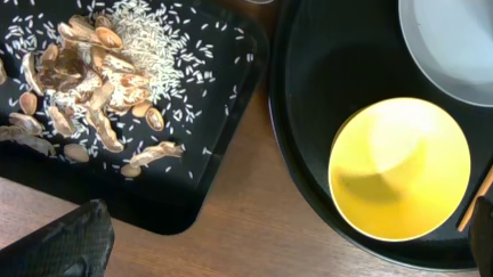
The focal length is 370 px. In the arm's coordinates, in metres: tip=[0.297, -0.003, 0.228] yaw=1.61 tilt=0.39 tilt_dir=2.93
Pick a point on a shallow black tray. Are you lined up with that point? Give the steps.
Shallow black tray: pixel (154, 201)
Spot straight below the gripper: (266, 104)
Error right in the picture ≈ -0.097 m
Error up in the picture ≈ -0.086 m
Picture right, in the arm's axes = (cos(yaw), sin(yaw)) = (cos(1.61), sin(1.61)) = (-0.039, 0.999)
Picture up, in the arm's axes = (-sin(yaw), cos(yaw)) = (-0.999, -0.039)
Move = error right × picture right + error up × picture up = -0.097 × (-0.039, 0.999) + (-0.086) × (-0.999, -0.039) = (0.090, -0.094) m
Goal = tip + move = (0.297, -0.003) + (0.090, -0.094) = (0.387, -0.097) m
Distance to move = √(0.090² + (-0.094)²) = 0.130 m
Lined up (within 0.02 m)? 0.130 ≥ 0.02, so no
